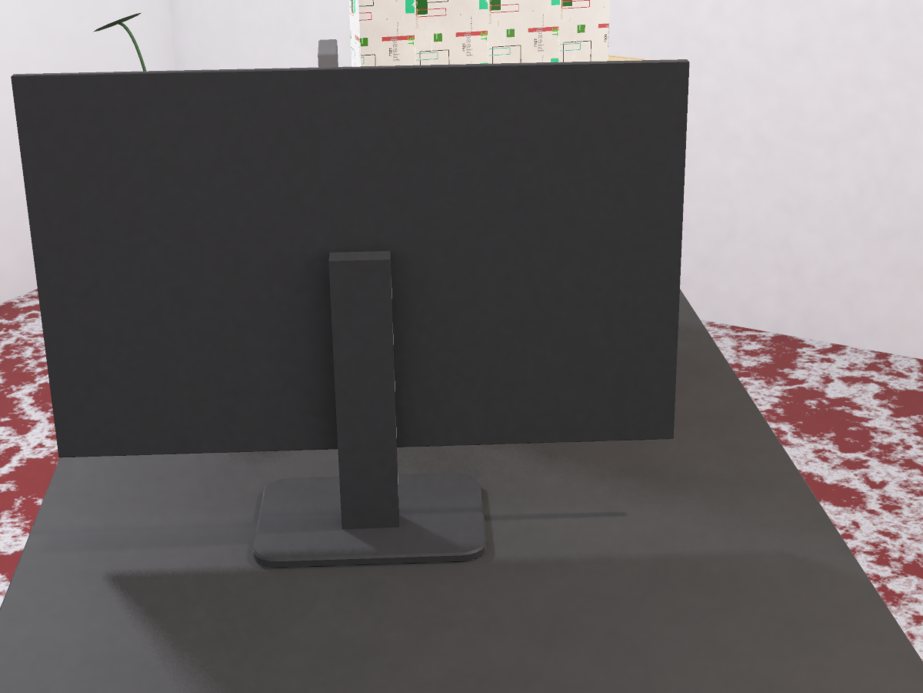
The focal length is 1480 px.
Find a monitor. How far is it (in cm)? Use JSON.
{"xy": [358, 275], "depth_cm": 132.9}
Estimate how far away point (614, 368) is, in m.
1.402
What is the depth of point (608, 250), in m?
1.359
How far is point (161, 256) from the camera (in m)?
1.343
